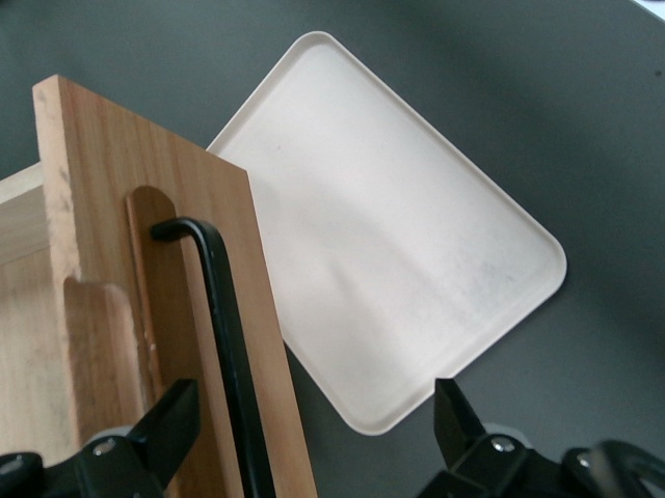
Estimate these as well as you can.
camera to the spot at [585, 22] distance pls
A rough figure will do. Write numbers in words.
Thirty-six centimetres

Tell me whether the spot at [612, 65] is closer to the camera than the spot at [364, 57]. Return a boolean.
True

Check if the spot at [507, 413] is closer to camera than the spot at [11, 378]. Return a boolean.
False

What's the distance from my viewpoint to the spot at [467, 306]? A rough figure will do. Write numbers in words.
Thirty-eight centimetres

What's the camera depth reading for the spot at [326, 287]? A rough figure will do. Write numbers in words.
Forty-three centimetres

